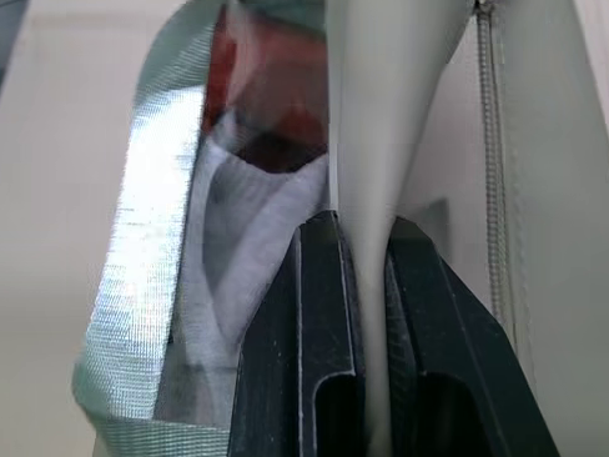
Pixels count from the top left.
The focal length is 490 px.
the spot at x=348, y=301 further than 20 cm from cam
no

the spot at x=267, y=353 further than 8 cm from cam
no

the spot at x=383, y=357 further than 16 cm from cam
no

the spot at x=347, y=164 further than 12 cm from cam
no

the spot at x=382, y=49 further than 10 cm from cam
no

